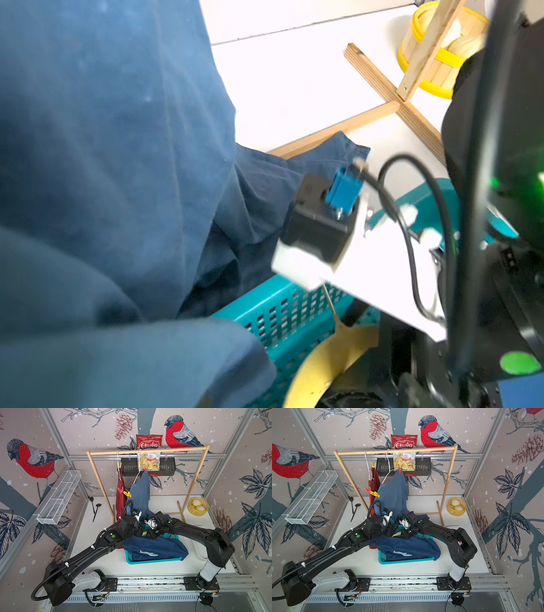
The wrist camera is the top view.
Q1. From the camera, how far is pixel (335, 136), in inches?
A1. 16.8in

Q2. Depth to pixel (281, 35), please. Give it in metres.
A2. 0.555m

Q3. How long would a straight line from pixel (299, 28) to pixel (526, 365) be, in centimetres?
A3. 57.8cm

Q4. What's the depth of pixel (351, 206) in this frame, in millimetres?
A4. 131mm

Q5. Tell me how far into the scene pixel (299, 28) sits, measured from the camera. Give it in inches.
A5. 22.5in

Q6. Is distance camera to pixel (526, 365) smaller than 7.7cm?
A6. no

